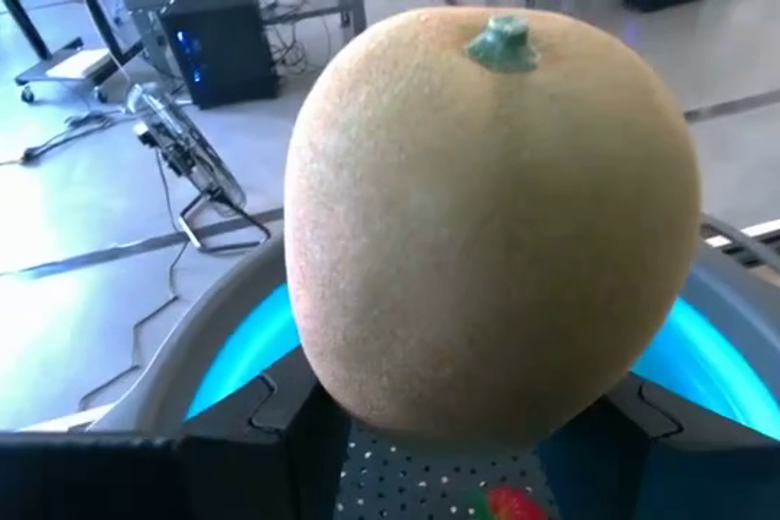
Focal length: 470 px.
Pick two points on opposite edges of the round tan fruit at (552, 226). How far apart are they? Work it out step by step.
Real span ≈ 5.7 cm
Edge pixels: (285, 226), (698, 226)
Apparent span = 698 - 285 = 413 px
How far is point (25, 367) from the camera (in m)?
1.440
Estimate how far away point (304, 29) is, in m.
3.046
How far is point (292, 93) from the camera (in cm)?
257.1
